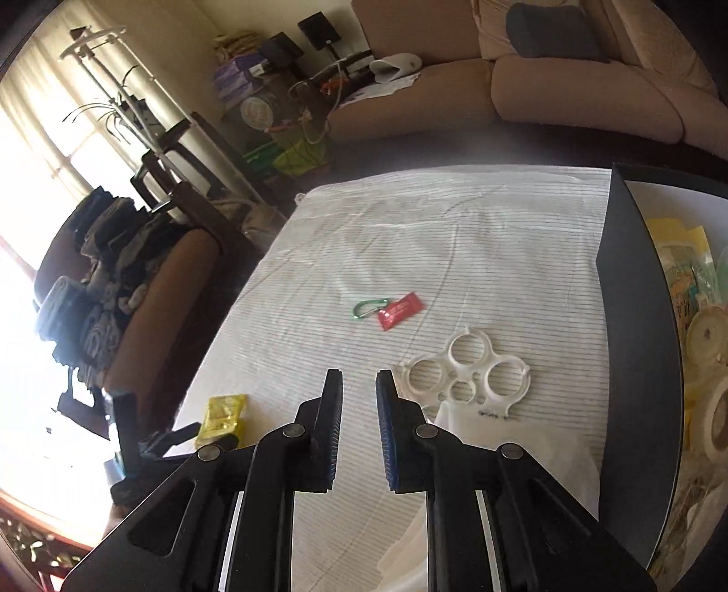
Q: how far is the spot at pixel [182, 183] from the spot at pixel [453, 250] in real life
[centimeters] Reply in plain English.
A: The straight-line distance between the spot at pixel [453, 250] and the spot at pixel [182, 183] is 86.0 centimeters.
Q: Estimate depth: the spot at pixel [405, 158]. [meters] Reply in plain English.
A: From the lens, the spot at pixel [405, 158] is about 0.854 meters away.
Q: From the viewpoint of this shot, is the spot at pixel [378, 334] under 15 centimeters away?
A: no
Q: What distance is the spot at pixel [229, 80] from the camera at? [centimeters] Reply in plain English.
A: From the viewpoint of this photo, the spot at pixel [229, 80] is 116.1 centimeters away.
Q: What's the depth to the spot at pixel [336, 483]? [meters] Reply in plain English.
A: The spot at pixel [336, 483] lies at roughly 0.221 meters from the camera.
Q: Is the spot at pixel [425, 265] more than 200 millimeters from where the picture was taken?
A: yes
